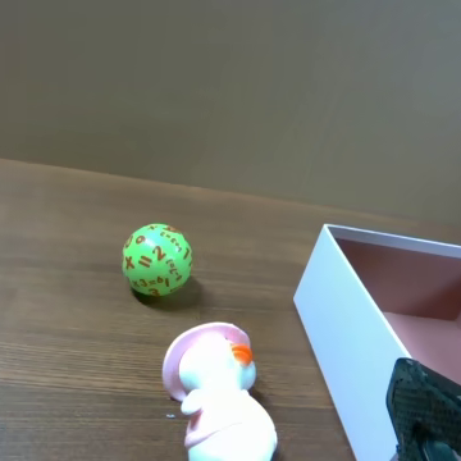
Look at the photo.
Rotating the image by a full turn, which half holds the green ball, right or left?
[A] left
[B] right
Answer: [A]
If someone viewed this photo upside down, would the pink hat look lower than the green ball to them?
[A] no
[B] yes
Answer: [A]
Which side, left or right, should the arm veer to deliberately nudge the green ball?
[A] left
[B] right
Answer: [A]
